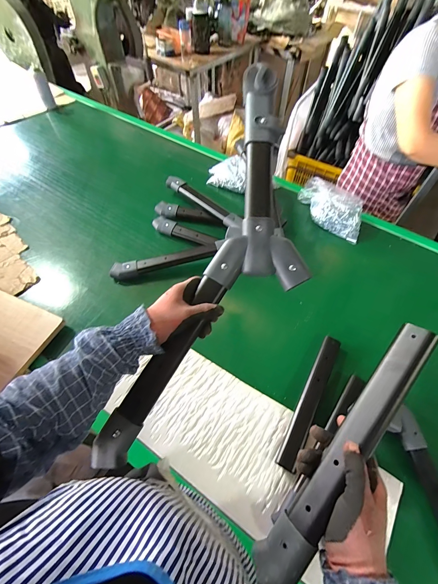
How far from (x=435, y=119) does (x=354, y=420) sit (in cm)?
101.7

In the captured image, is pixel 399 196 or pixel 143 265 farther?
pixel 399 196

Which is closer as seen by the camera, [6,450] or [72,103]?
[6,450]

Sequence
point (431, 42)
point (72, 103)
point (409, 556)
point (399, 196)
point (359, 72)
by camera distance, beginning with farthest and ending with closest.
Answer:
point (72, 103) > point (359, 72) > point (399, 196) > point (431, 42) > point (409, 556)

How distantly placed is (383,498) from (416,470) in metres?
0.361

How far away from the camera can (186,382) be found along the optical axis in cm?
67.4

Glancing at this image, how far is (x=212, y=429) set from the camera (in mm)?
617

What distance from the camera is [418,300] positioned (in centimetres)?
82.1

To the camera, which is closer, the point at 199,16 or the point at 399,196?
the point at 399,196

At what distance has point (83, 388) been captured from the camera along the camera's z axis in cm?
37.8

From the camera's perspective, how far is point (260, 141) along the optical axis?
49.2 centimetres

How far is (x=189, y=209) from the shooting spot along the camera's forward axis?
100.7 cm

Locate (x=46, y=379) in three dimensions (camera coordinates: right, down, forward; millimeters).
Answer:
(-220, 112, 364)

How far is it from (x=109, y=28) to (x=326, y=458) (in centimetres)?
228.0

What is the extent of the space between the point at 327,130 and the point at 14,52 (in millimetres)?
2112

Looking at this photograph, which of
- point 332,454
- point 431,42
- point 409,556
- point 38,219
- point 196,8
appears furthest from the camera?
point 196,8

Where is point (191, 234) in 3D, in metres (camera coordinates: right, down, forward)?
(-0.091, -0.193, 0.923)

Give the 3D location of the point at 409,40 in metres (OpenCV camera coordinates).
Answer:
(0.560, -0.739, 0.782)

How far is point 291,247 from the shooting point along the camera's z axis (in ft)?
1.492

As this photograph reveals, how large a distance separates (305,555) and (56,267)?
2.998 feet

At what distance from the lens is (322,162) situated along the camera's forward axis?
1638 mm

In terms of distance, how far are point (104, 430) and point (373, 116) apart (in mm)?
1222

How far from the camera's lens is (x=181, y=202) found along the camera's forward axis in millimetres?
1068
